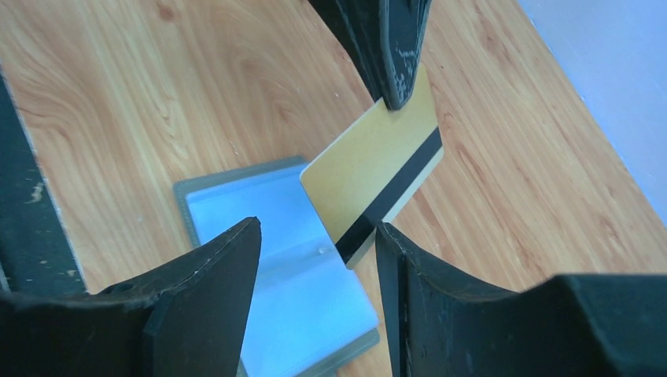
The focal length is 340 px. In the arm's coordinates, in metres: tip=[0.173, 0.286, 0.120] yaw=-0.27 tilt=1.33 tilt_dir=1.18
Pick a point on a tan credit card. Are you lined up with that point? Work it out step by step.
Tan credit card: pixel (364, 176)
Spot straight below the gripper: (316, 227)
Error right in the image ~ 0.010 m
Error up in the image ~ 0.015 m
Image right, in the arm's axes = (cos(yaw), sin(yaw)) = (cos(-0.27), sin(-0.27)) = (0.964, -0.267)
Image up, in the arm's axes = (-sin(yaw), cos(yaw)) = (0.267, 0.964)
Move = error right * image right + error up * image up = 0.010 * (0.964, -0.267) + 0.015 * (0.267, 0.964) = (0.014, 0.012) m
New position = tip + move = (0.173, 0.286) + (0.014, 0.012) = (0.187, 0.298) m
Length of the move = sqrt(0.014**2 + 0.012**2) = 0.018 m
Lined up (within 0.02 m)? 0.018 < 0.02, so yes
